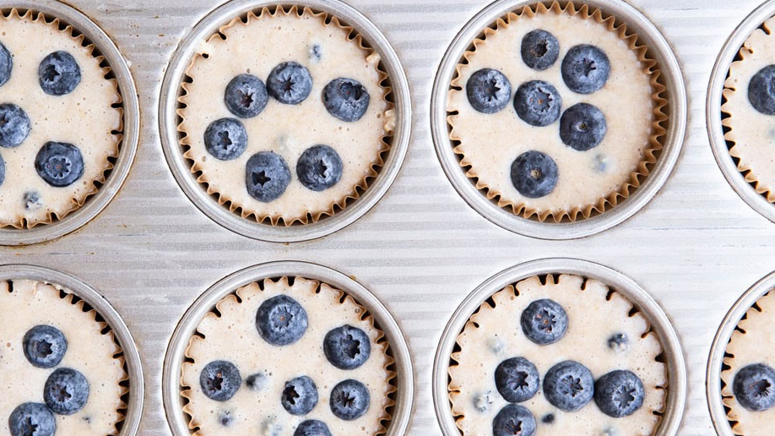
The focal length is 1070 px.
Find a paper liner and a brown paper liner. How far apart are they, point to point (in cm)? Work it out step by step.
Paper liner: at (197, 143), depth ≈ 33.2 cm
Brown paper liner: at (653, 137), depth ≈ 33.3 cm
Offset in the image plane ≈ 14.2 cm
Depth offset = 33.3 - 33.2 = 0.1 cm
Distance = sqrt(offset in the image plane^2 + depth offset^2) = sqrt(14.2^2 + 0.1^2) = 14.2 cm
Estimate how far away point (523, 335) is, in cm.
33.3
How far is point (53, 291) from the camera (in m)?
0.334
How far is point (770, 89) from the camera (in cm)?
32.8
